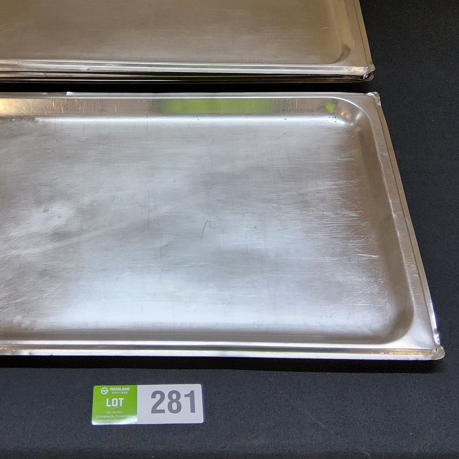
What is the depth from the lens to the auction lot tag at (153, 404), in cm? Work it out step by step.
Opposite edges: (91, 406), (202, 404)
Real size parallel to the image plane ≈ 9.6 cm
Size in pixels = √((202 - 91)² + (406 - 404)²) = 111 px
Focal length ≈ 660 px
Depth = focal length · real size / size in pixels = 660 · 9.6 / 111 = 57.1 cm
